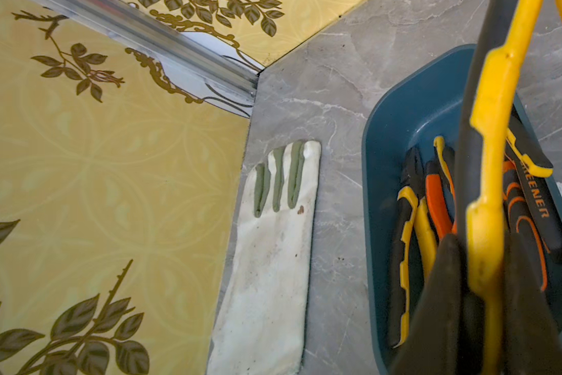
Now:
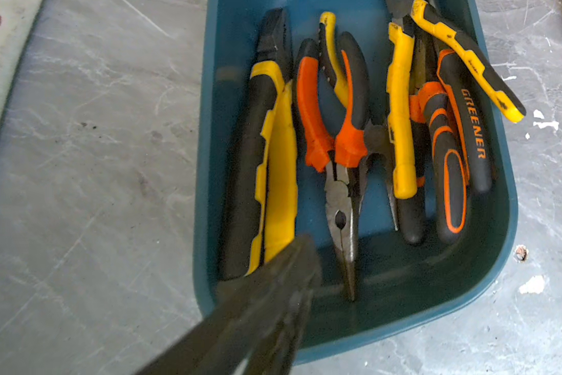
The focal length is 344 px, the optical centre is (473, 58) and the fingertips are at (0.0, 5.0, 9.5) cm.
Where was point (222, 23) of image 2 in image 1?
[373, 172]
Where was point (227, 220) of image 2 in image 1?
[388, 304]
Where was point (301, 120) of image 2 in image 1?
[433, 222]
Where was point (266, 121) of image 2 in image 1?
[405, 229]
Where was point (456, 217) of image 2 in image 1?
[539, 276]
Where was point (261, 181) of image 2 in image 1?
[404, 272]
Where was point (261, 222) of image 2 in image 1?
[407, 303]
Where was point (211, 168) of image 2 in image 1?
[373, 271]
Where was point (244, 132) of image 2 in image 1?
[393, 240]
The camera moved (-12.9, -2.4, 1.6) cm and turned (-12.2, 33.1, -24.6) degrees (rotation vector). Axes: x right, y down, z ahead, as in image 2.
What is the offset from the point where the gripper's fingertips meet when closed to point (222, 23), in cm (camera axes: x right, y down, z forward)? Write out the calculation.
Same point in image 1: (373, 172)
Lens distortion: small
With the camera's turn undone = (373, 172) rotated by (12.2, -33.1, 24.6) degrees = (43, 1)
Disparity in x = 43 − 222 = -179 px
Pixels from centre = 43 − 473 = -430 px
Depth = (focal length × move right − pixels from centre × move ahead) ÷ disparity = (344 × (-12.9) − (-430) × 1.6) ÷ (-179) = (-4437.6 − (-688)) ÷ (-179) = -3749.6 ÷ (-179) = 20.9 cm
Right of the camera = (x − centre x) × depth ÷ focal length = (222 − 473) × 20.9 ÷ 344 = -15.2 cm
Down from the camera = (y − centre y) × depth ÷ focal length = (23 − 58) × 20.9 ÷ 344 = -2.1 cm
Offset = (right, down, depth) − fingertips = (-15.2, -2.1, 20.9) − (0.0, 5.0, 9.5) = (-15.2, -7.1, 11.4) cm
Between the fingers? no
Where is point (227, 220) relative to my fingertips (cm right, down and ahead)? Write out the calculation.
Same point in image 1: (388, 304)
Lens distortion: small
With the camera's turn undone = (388, 304) rotated by (12.2, -33.1, 24.6) degrees = (9, 172)
Disparity in x = 9 − 227 = -218 px
Pixels from centre = 9 − 473 = -464 px
Depth = (focal length × move right − pixels from centre × move ahead) ÷ disparity = (344 × (-12.9) − (-464) × 1.6) ÷ (-218) = (-4437.6 − (-742.4)) ÷ (-218) = -3695.2 ÷ (-218) = 17.0 cm
Right of the camera ≈ -12.2 cm
Down from the camera ≈ 7.5 cm
Offset = (right, down, depth) − fingertips = (-12.2, 7.5, 17.0) − (0.0, 5.0, 9.5) = (-12.2, 2.5, 7.5) cm
Between the fingers? no
